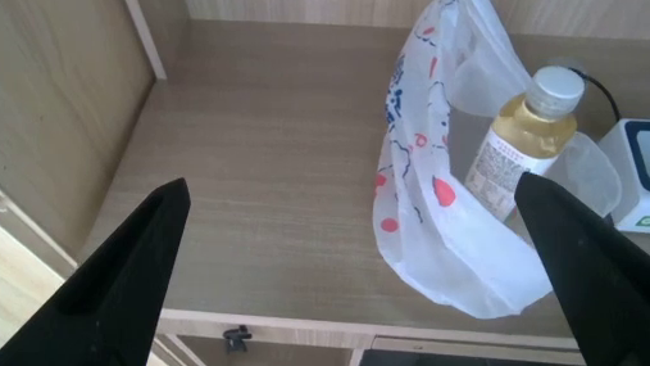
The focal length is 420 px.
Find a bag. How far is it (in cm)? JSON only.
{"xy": [453, 251], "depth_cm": 38.8}
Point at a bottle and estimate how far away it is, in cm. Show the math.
Pixel: (532, 130)
Edge pixels: (497, 116), (555, 159)
Size in the image = √((555 - 497)² + (159 - 116)²) = 72 px
True size ≈ 6.0 cm
Depth = focal length · true size / size in the image = 420 · 6.0 / 72 = 35.0 cm
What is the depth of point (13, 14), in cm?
35.4
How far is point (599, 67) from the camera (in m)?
0.61
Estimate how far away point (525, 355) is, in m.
0.51
